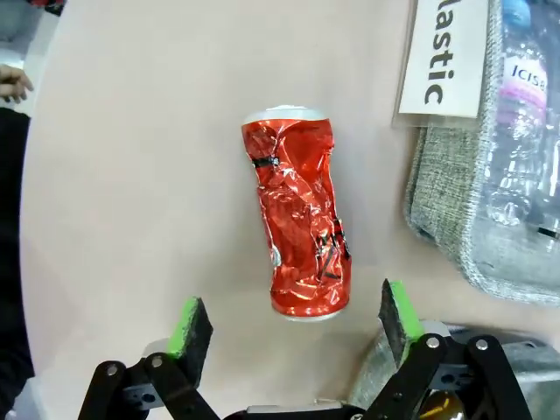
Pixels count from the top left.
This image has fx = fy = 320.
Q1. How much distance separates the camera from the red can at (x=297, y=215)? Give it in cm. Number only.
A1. 17.8

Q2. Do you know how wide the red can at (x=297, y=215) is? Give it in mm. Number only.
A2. 43

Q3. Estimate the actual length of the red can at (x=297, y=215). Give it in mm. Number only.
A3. 122

